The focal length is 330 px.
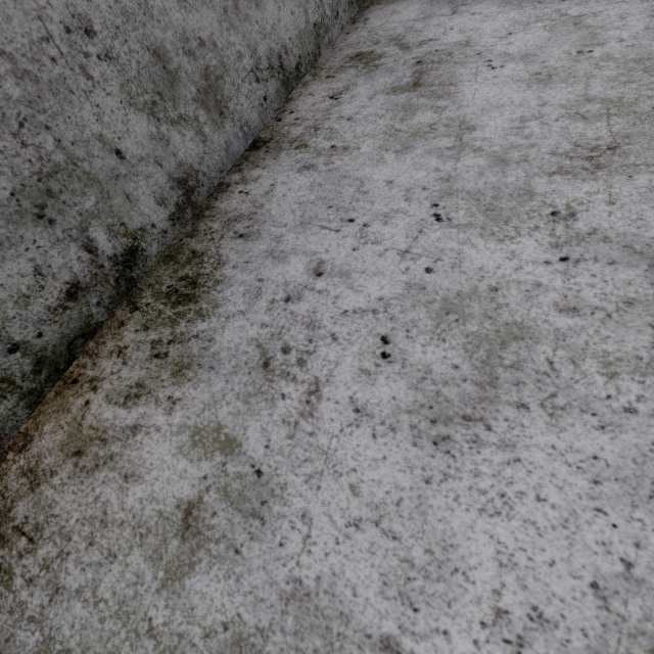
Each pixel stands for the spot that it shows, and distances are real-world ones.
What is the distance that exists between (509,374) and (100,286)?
113 cm

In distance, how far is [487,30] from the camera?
1.44m

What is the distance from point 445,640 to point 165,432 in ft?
2.18

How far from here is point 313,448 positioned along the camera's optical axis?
2.20 feet

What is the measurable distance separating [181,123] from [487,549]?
4.66 ft

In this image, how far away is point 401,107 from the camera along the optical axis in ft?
4.18

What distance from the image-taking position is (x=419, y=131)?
1.16m

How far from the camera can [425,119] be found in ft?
3.92

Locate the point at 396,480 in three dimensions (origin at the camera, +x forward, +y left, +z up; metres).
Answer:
(0.60, -0.13, -0.28)

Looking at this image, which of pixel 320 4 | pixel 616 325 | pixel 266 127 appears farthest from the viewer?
pixel 320 4

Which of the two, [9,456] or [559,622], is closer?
[559,622]

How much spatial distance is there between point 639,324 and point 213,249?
3.68ft

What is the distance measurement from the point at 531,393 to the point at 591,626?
13.2 inches

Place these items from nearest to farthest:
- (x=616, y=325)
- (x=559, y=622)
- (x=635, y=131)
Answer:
1. (x=559, y=622)
2. (x=616, y=325)
3. (x=635, y=131)

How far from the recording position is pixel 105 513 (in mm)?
706

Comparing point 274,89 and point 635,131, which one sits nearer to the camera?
point 635,131

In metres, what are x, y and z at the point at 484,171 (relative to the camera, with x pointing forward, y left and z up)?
(0.97, -0.47, 0.46)

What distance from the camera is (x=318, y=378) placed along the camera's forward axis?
2.46 ft

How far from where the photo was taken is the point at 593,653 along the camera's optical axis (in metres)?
0.44

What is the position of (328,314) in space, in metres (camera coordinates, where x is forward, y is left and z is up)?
(0.84, 0.00, 0.03)

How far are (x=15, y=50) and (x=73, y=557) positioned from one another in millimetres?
1102

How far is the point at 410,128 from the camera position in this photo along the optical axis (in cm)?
119

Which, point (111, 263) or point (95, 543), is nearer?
point (95, 543)
